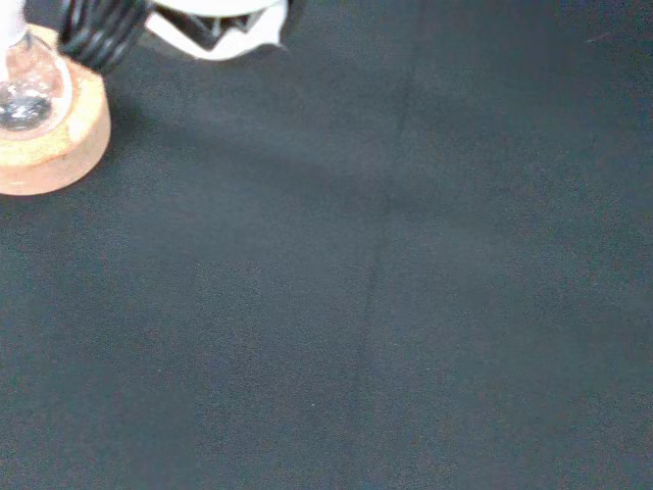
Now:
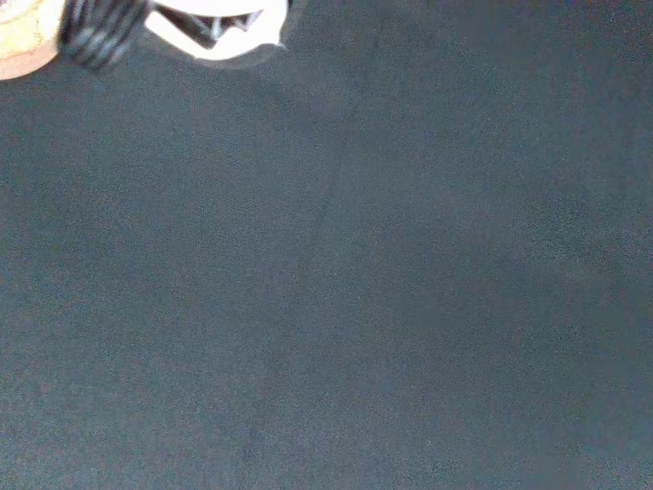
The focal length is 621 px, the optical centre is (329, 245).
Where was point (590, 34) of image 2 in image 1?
[638, 77]
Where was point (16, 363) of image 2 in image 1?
[58, 465]
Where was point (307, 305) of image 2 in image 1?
[368, 382]
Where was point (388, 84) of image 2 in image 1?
[423, 151]
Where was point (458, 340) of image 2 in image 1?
[560, 411]
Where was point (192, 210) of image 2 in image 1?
[232, 292]
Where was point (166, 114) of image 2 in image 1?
[200, 205]
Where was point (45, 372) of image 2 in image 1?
[87, 473]
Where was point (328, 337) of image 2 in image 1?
[397, 416]
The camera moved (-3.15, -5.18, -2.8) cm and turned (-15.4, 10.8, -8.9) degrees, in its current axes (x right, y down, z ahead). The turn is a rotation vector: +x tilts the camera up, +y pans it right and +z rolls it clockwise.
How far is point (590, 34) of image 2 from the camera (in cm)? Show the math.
Match in image 1: (638, 77)
Lens distortion: small
Without the rotation = (638, 77) rotated by (15.4, -10.8, 8.9) degrees = (561, -54)
Disparity in y = -54 - 34 = -88 px
Pixels from centre = -54 - 245 = -299 px
Depth = (focal length * move down - pixels from centre * move ahead) / disparity = (621 * (-5.18) - (-299) * (-2.8)) / (-88) = (-3216.78 - 837.2) / (-88) = -4053.98 / (-88) = 46.1 cm
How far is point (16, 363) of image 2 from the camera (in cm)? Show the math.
Match in image 1: (58, 465)
Lens distortion: small
Without the rotation = (58, 465) rotated by (15.4, -10.8, 8.9) degrees = (-98, 248)
Disparity in y = 248 - 363 = -115 px
Pixels from centre = 248 - 245 = 3 px
Depth = (focal length * move down - pixels from centre * move ahead) / disparity = (621 * (-5.18) - 3 * (-2.8)) / (-115) = (-3216.78 - (-8.4)) / (-115) = -3208.38 / (-115) = 27.9 cm
